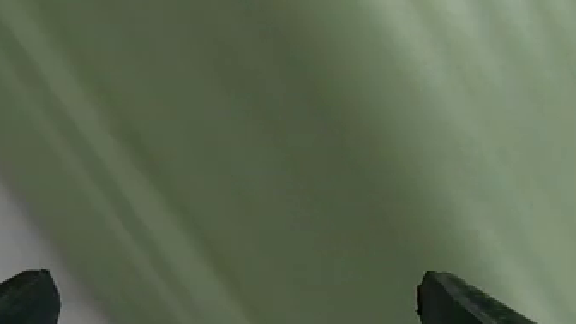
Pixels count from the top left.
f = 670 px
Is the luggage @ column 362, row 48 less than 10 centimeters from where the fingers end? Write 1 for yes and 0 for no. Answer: 1
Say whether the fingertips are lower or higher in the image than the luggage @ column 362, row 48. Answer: lower
